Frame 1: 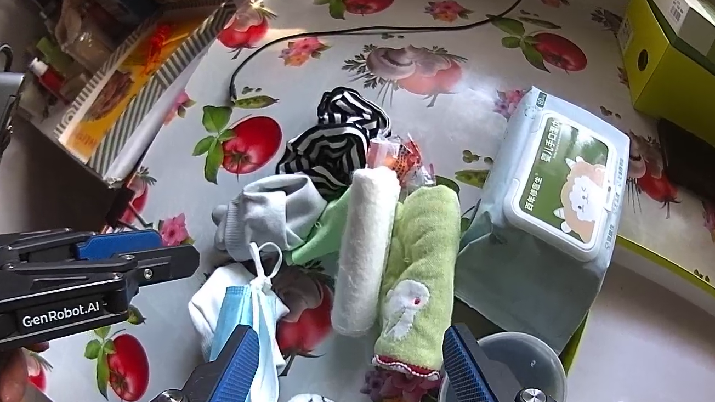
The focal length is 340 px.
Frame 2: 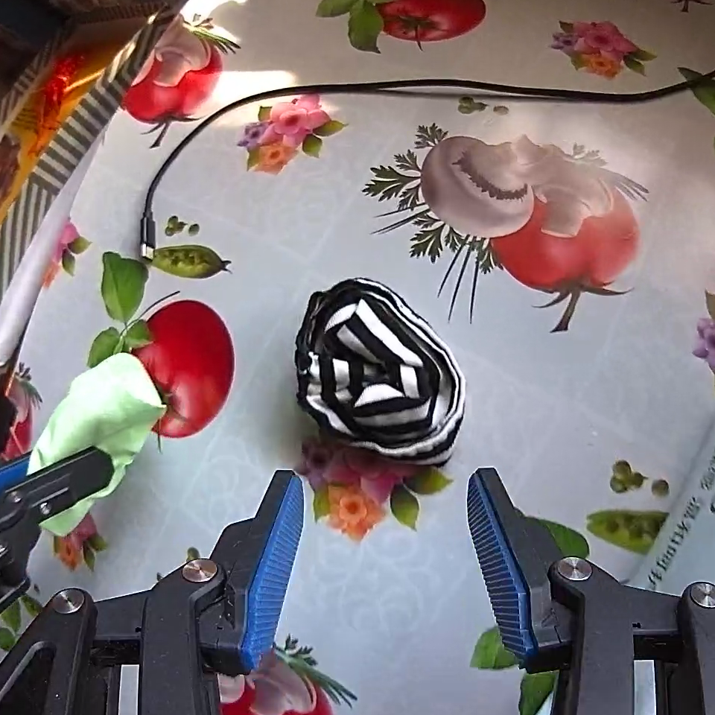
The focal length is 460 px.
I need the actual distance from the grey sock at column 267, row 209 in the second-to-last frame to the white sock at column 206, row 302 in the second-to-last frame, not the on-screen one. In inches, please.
3.2 inches.
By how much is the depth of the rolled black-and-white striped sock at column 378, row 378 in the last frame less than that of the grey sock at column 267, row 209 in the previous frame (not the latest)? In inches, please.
2.7 inches.
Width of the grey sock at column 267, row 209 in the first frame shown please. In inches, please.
2.0 inches.
